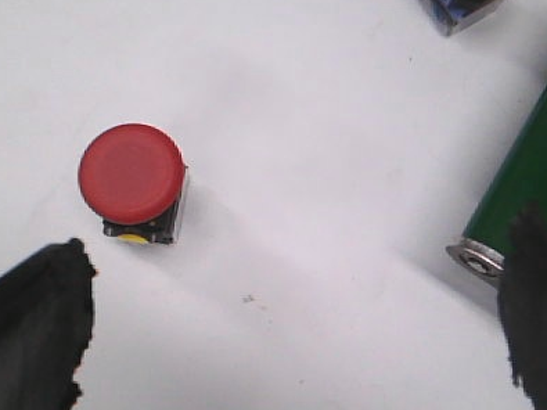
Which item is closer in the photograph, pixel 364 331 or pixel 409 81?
pixel 364 331

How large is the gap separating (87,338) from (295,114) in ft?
0.772

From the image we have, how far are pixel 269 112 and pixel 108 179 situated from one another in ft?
0.366

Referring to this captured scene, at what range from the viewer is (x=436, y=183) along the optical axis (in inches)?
13.29

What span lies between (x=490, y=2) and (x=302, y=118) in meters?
0.112

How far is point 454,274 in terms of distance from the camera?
1.081ft

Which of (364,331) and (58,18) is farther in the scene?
(58,18)

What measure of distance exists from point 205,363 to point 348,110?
139 millimetres

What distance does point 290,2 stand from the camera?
353 mm

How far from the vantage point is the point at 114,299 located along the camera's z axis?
0.319 metres

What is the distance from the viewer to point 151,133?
259mm

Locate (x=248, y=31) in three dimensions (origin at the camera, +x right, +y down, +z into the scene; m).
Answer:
(-0.013, -0.091, 0.349)

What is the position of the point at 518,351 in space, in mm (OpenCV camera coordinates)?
(41, 24, 116)

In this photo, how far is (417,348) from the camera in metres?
0.323

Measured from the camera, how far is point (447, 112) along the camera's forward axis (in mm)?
345

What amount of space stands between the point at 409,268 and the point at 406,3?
0.141m

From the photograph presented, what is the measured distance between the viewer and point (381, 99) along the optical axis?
1.132 ft

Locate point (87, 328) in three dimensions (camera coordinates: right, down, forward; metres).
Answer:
(-0.031, 0.021, 0.119)

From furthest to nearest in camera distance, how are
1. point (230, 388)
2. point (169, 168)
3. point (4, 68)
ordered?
point (4, 68), point (230, 388), point (169, 168)

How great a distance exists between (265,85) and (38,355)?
258mm

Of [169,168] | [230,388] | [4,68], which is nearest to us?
[169,168]

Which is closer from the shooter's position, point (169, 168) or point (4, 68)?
point (169, 168)

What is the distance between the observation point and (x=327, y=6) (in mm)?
354
